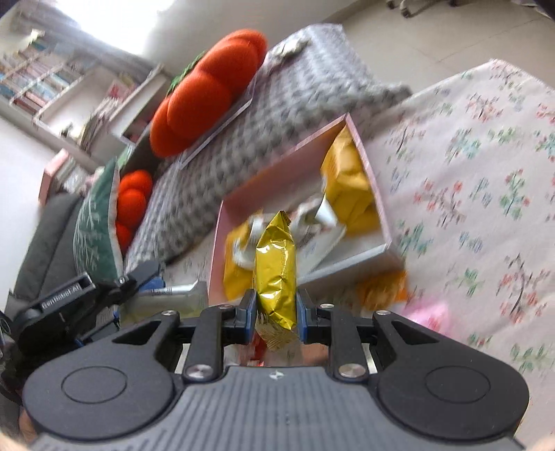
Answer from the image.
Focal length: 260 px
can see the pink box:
Yes
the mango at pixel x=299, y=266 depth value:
Not in the image
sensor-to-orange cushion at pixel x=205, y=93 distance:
410 millimetres
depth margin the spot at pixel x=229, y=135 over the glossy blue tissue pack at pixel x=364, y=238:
Not visible
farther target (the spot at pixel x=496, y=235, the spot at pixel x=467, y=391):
The spot at pixel x=496, y=235
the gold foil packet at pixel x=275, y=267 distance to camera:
136 millimetres
